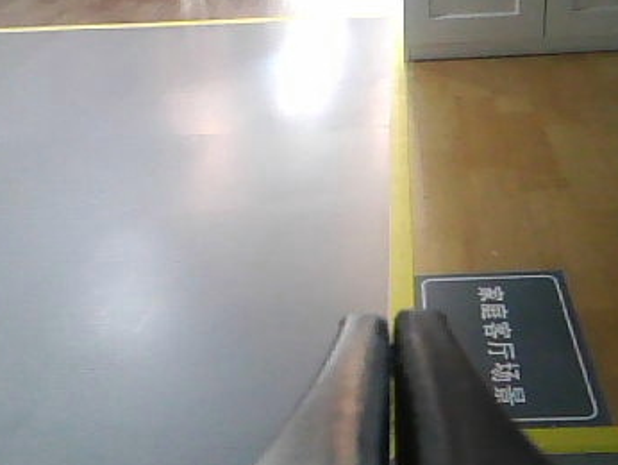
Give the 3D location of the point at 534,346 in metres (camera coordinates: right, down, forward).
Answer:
(0.386, 0.195, 1.505)

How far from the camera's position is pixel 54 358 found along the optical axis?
1.799 m

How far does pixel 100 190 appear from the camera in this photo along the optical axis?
2.337 meters

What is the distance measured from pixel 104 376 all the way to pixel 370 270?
1.768 ft

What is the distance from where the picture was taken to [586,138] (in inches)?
78.75

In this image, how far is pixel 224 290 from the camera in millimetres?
1908

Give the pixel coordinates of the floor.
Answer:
(292,76)

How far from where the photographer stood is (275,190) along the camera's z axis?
2171 millimetres

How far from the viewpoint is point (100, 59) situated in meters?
3.213

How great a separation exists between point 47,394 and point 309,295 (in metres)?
0.507

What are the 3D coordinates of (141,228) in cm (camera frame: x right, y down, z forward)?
(-39.6, -1.3, 215.3)

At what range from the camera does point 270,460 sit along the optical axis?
8.4cm

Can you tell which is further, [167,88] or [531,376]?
[167,88]

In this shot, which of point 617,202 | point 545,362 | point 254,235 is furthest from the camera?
point 254,235

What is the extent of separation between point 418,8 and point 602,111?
861 millimetres

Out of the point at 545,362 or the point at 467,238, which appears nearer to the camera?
the point at 545,362

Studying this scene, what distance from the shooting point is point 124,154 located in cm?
250.7

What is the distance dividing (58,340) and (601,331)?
106.1cm
